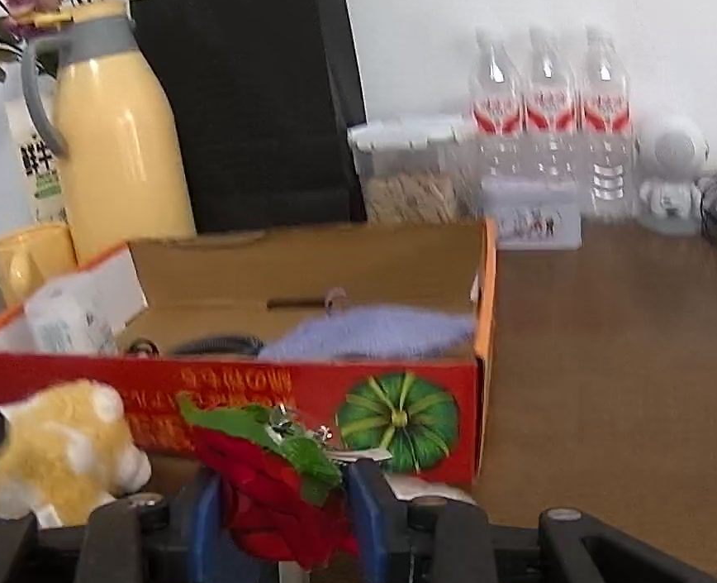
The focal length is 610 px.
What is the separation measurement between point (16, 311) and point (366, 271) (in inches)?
10.95

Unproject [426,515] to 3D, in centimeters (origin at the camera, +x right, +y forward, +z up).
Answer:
(1.2, 9.9, -3.7)

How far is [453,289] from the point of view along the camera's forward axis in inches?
19.42

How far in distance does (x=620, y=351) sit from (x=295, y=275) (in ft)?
0.890

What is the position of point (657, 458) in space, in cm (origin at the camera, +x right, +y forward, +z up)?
(16.1, 29.1, -8.5)

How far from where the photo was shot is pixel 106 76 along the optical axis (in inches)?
22.25

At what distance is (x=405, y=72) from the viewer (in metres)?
0.719

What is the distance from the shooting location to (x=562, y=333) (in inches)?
17.18

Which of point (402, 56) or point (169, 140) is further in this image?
point (402, 56)

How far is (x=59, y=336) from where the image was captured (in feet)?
1.199

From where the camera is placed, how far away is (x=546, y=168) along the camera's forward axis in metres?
0.660

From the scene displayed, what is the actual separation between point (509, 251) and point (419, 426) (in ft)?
1.212

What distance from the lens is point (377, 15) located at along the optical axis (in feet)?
2.296

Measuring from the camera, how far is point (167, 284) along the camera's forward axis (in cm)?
55.1

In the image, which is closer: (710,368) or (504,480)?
(504,480)

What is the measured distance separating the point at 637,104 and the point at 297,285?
0.464 metres

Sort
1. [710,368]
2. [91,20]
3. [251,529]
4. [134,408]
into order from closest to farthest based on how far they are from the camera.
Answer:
[251,529] → [134,408] → [710,368] → [91,20]

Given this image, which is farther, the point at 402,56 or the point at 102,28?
the point at 402,56

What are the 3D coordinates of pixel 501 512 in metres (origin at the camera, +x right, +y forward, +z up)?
(0.070, 0.273, -0.103)

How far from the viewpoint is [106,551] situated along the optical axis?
0.240ft

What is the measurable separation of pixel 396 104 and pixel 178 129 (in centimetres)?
26.8

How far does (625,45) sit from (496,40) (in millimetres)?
158

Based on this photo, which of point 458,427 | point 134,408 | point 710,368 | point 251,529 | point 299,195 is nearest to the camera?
point 251,529
